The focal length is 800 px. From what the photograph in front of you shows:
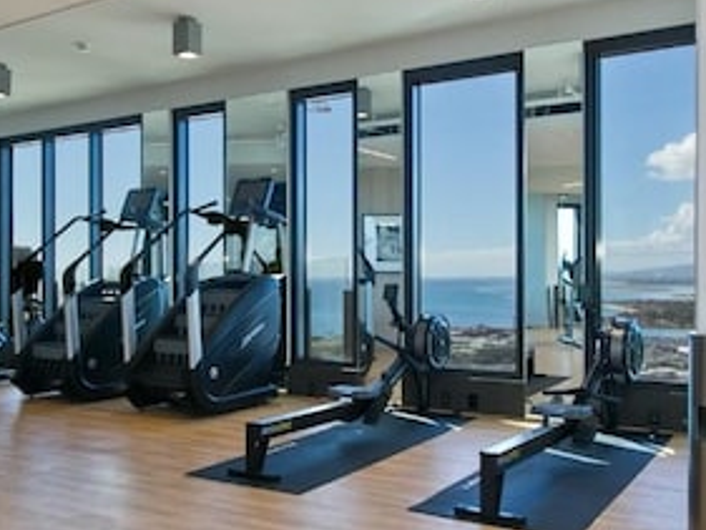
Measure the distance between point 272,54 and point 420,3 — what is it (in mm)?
2035

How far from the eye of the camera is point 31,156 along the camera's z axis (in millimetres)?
10886

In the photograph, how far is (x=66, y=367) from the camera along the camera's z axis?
292 inches

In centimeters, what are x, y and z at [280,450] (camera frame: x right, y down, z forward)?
(-51, 128, 546)

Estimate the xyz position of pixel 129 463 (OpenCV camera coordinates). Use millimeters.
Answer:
(-1451, 1285, 5114)

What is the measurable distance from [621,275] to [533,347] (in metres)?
3.41

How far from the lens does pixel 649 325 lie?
7180mm

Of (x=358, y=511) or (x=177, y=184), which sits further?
(x=177, y=184)

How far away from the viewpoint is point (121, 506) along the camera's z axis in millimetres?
4159

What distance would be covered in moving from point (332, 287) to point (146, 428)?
2.94 meters

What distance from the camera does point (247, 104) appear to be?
9202 mm

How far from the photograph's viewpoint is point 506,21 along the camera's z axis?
6953 millimetres

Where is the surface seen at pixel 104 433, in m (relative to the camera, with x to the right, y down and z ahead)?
(-1.92, 1.30, 6.08)

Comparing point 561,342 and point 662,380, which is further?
point 561,342

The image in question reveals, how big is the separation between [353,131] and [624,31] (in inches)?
108

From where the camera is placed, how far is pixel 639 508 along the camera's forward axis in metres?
4.17

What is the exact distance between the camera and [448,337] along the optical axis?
6.89 metres

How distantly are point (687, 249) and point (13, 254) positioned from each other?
8.58 m

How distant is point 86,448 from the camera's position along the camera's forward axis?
18.2 ft

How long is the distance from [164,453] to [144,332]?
2.31m

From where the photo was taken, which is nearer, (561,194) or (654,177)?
(654,177)

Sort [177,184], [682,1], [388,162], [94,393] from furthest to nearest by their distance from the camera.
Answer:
[388,162] > [177,184] > [94,393] > [682,1]

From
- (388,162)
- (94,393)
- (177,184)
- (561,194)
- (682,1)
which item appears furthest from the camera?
(561,194)
